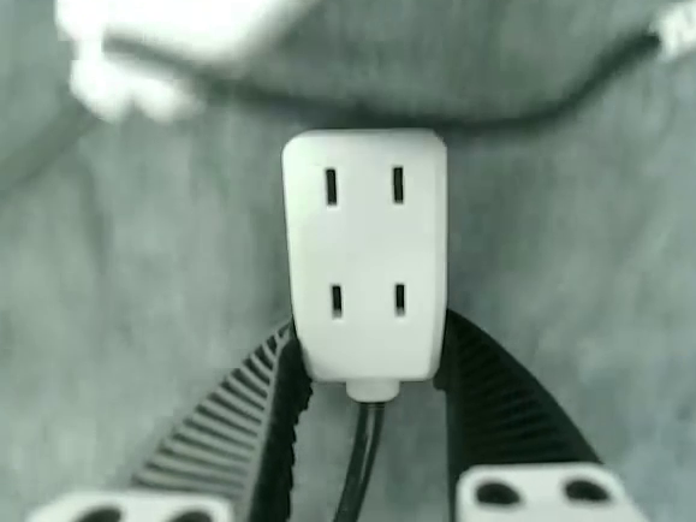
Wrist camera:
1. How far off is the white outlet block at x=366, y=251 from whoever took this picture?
10.1 centimetres.
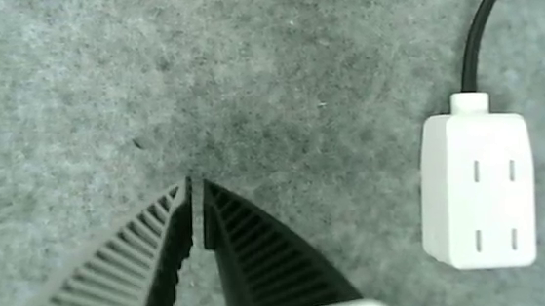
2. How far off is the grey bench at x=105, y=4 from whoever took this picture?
14.4 centimetres.
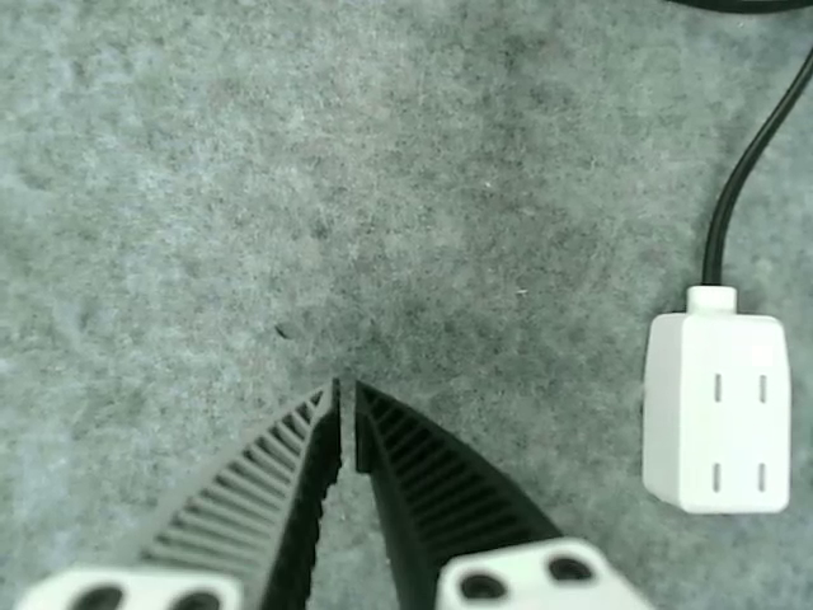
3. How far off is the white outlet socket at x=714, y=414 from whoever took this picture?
14.0 centimetres.
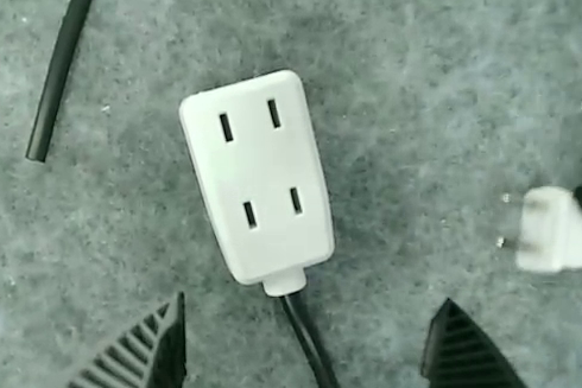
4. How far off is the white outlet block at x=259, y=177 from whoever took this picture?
13.0 centimetres.
